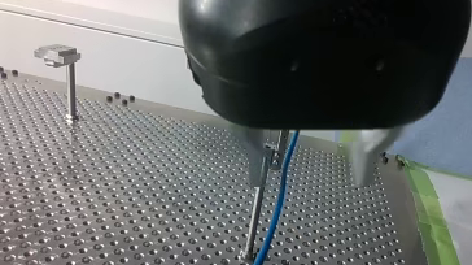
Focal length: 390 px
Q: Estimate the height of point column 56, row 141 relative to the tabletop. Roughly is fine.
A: 0 centimetres
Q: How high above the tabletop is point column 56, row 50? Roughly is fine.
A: 11 centimetres
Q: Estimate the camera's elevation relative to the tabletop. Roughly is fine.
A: 26 centimetres
